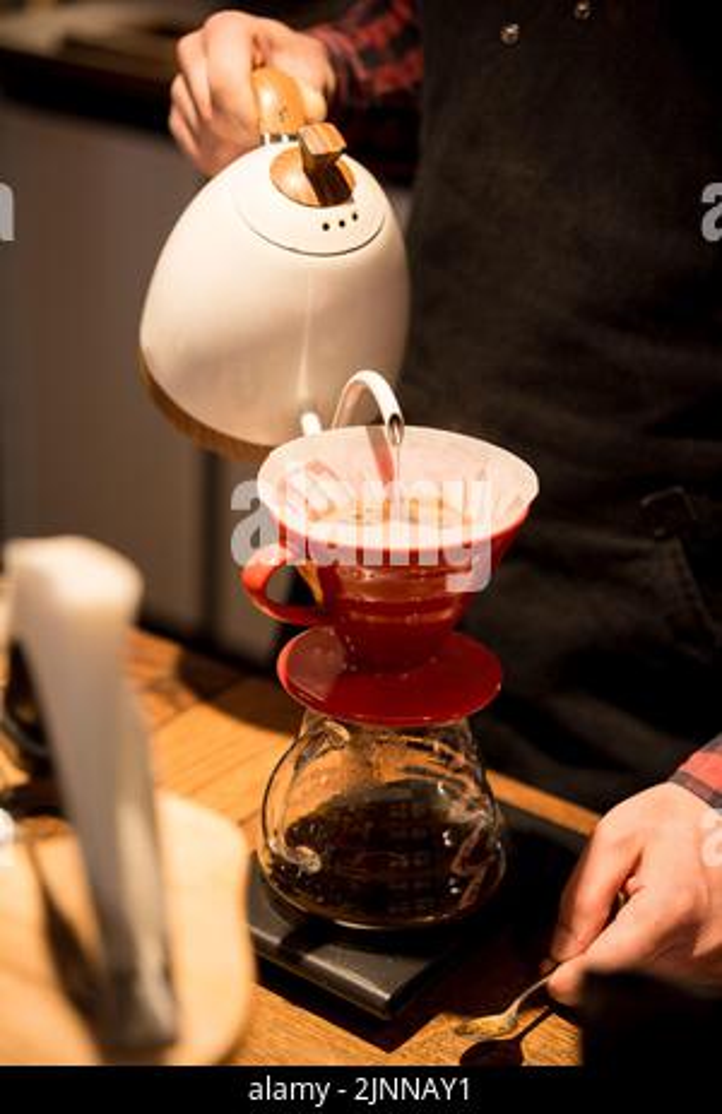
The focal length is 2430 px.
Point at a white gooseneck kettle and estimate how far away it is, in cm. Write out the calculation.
Location: (275, 285)
Endpoints: (222, 453), (328, 126)
Span in the image = √((328 − 222)² + (453 − 126)²) = 344 px
Real span ≈ 17.5 cm
Distance = focal length × real span / span in the image = 2430 × 17.5 / 344 = 123.6 cm
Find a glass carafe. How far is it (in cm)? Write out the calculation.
Location: (381, 824)
Endpoints: (263, 809), (501, 840)
Span in the image = √((501 − 263)² + (840 − 809)²) = 240 px
Real span ≈ 12.4 cm
Distance = focal length × real span / span in the image = 2430 × 12.4 / 240 = 125.5 cm
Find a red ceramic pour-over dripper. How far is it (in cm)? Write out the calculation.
Location: (388, 569)
Endpoints: (376, 720), (407, 427)
Span in the image = √((407 − 376)² + (720 − 427)²) = 295 px
Real span ≈ 14.0 cm
Distance = focal length × real span / span in the image = 2430 × 14.0 / 295 = 115.3 cm
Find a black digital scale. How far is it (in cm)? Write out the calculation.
Location: (422, 949)
Endpoints: (273, 966), (569, 874)
Span in the image = √((569 − 273)² + (966 − 874)²) = 310 px
Real span ≈ 15.4 cm
Distance = focal length × real span / span in the image = 2430 × 15.4 / 310 = 120.7 cm
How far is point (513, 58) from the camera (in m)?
1.48
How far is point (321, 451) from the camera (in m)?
1.16
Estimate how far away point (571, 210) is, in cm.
147.6
